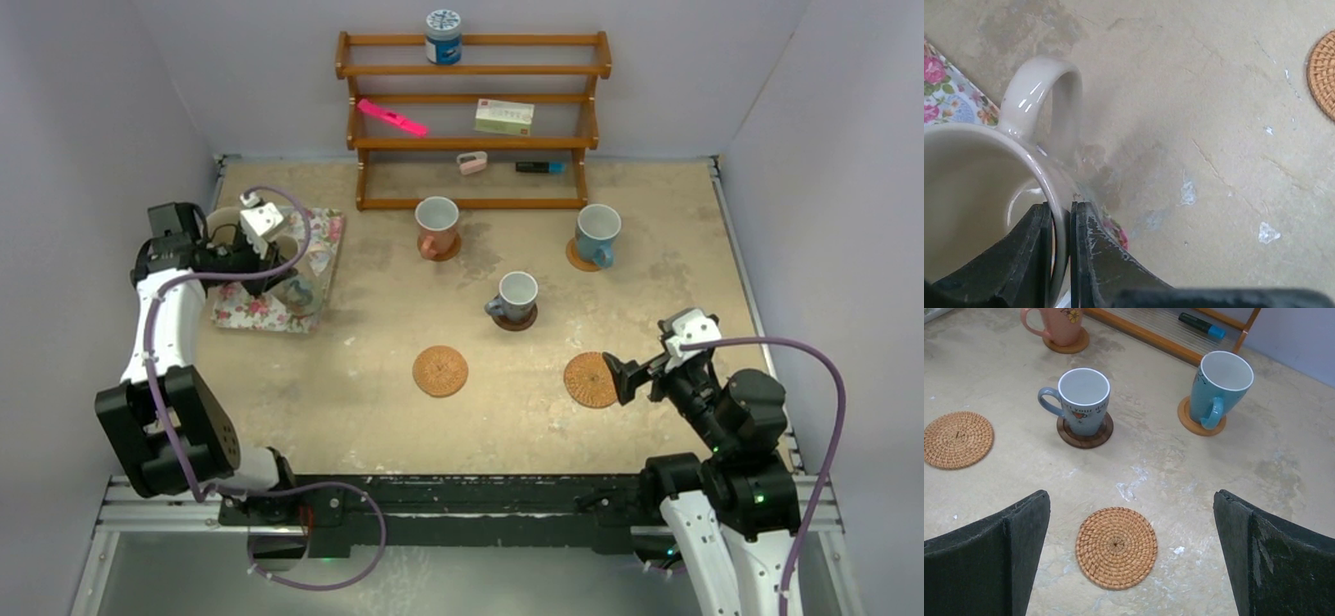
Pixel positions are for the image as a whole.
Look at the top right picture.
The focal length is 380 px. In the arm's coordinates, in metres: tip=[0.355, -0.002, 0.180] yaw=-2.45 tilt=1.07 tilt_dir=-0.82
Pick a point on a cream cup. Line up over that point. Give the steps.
Cream cup: pixel (943, 199)
Spot straight below the gripper: (1063, 212)
Error right in the image ≈ -0.063 m
Error up in the image ≈ 0.008 m
Image right, in the arm's axes = (cos(yaw), sin(yaw)) = (cos(-2.45), sin(-2.45)) = (-0.770, -0.638)
Image up, in the arm's axes = (-sin(yaw), cos(yaw)) = (0.638, -0.770)
Move = error right × image right + error up × image up = -0.063 × (-0.770, -0.638) + 0.008 × (0.638, -0.770) = (0.054, 0.034) m
Goal = tip + move = (0.355, -0.002) + (0.054, 0.034) = (0.409, 0.032) m
Length of the move = √(0.054² + 0.034²) = 0.064 m
Lined up before the move (within 0.02 m)? 0.064 ≥ 0.02, so no
